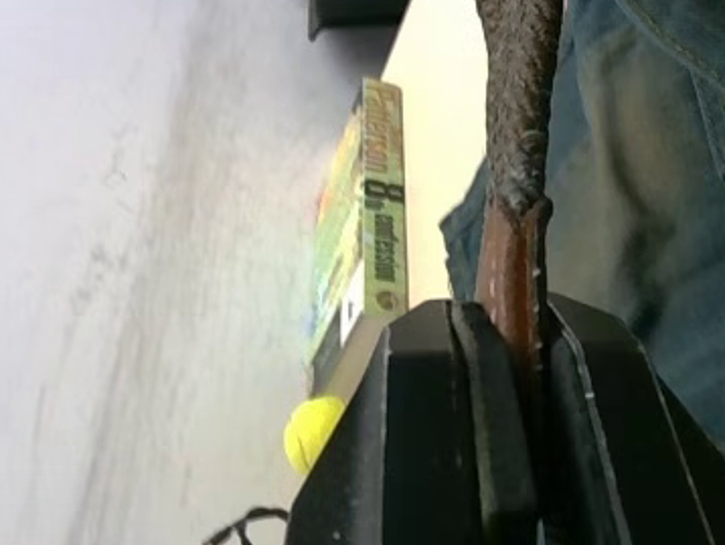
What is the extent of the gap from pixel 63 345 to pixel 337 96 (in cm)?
41.3

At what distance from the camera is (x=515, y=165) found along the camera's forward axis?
0.091 meters

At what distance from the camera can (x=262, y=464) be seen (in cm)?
66.0

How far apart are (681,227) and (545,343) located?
0.177 m

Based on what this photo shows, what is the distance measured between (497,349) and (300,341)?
66.3 centimetres

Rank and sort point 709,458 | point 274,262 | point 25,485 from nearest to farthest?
point 709,458, point 25,485, point 274,262

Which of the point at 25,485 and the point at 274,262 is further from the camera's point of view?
the point at 274,262

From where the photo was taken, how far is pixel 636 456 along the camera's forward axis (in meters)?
0.063

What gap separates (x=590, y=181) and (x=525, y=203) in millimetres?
231

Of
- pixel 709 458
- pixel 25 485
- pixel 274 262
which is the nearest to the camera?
pixel 709 458

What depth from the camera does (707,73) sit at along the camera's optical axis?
223mm

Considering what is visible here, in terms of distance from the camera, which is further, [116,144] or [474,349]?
[116,144]

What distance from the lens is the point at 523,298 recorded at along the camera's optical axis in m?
0.083

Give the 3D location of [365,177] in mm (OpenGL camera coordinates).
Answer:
(3, 76, -644)

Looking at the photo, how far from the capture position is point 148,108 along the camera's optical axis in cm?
86.1

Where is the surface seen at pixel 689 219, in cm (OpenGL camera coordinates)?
(10.0, 1.6, -23.4)

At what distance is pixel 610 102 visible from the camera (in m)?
0.298

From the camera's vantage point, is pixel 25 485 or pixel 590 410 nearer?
pixel 590 410

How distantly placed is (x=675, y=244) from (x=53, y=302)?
23.60 inches

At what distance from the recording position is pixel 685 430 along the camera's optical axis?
67mm

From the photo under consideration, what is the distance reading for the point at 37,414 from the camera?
65.7 cm

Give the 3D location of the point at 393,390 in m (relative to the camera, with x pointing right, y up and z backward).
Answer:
(0.003, -0.010, -0.070)

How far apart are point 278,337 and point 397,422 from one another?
0.672 meters
